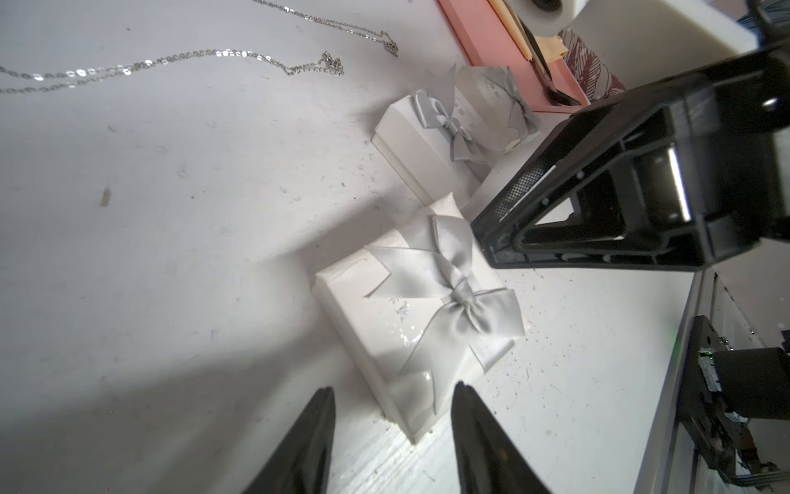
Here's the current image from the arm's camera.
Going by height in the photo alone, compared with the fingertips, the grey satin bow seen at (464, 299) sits higher.
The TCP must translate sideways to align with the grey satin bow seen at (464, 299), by 3.0 cm right.
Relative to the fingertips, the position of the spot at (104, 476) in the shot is lower.
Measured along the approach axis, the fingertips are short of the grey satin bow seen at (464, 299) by 3.3 cm.
